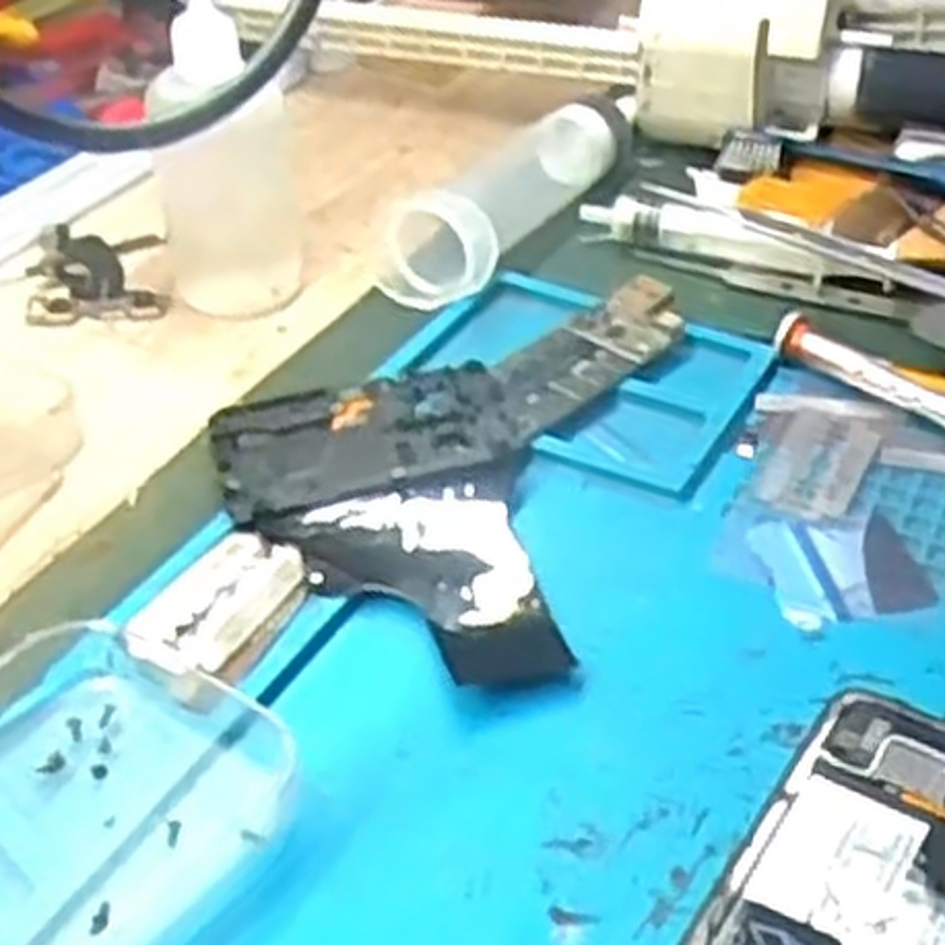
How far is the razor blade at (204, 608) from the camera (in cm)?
30.6
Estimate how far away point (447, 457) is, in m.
0.346
